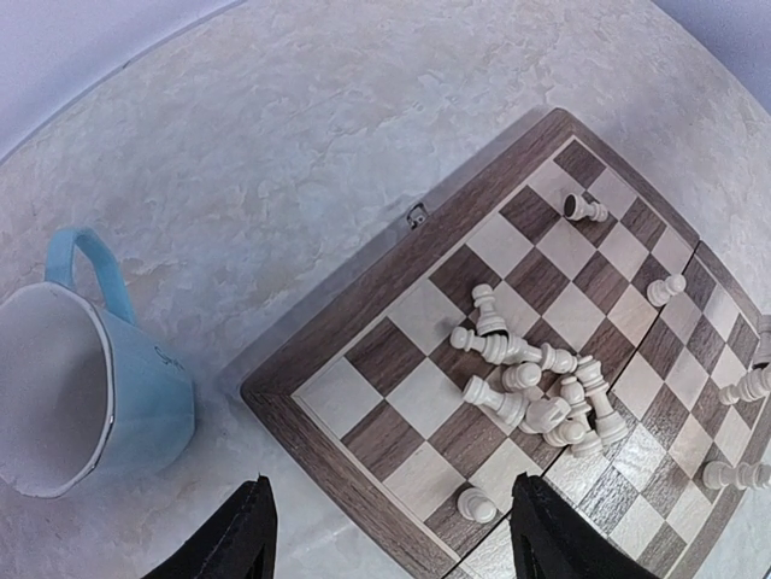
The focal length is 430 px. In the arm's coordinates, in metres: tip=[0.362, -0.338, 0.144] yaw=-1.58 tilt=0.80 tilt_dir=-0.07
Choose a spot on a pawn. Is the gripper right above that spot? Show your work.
Pawn: pixel (659, 292)
Where the gripper would land: (378, 469)
Error right in the picture ~ 0.172 m
Error up in the picture ~ 0.086 m
Picture right, in the arm's axes = (cos(yaw), sin(yaw)) = (cos(-1.58), sin(-1.58)) = (-0.009, -1.000)
Picture up, in the arm's axes = (-sin(yaw), cos(yaw)) = (1.000, -0.009)
Move = error right * picture right + error up * picture up = 0.172 * (-0.009, -1.000) + 0.086 * (1.000, -0.009) = (0.084, -0.173) m
Goal = tip + move = (0.362, -0.338) + (0.084, -0.173) = (0.446, -0.511) m
Length of the move = sqrt(0.084**2 + (-0.173)**2) = 0.192 m
Lined up (within 0.02 m)? 0.192 >= 0.02, so no
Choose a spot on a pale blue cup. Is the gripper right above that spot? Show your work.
Pale blue cup: pixel (98, 397)
Where the gripper would land: (378, 469)
Error right in the picture ~ -0.156 m
Error up in the picture ~ 0.029 m
Picture right, in the arm's axes = (cos(yaw), sin(yaw)) = (cos(-1.58), sin(-1.58)) = (-0.009, -1.000)
Picture up, in the arm's axes = (-sin(yaw), cos(yaw)) = (1.000, -0.009)
Move = error right * picture right + error up * picture up = -0.156 * (-0.009, -1.000) + 0.029 * (1.000, -0.009) = (0.030, 0.156) m
Goal = tip + move = (0.362, -0.338) + (0.030, 0.156) = (0.392, -0.182) m
Length of the move = sqrt(0.030**2 + 0.156**2) = 0.159 m
Lined up (within 0.02 m)? 0.159 >= 0.02, so no
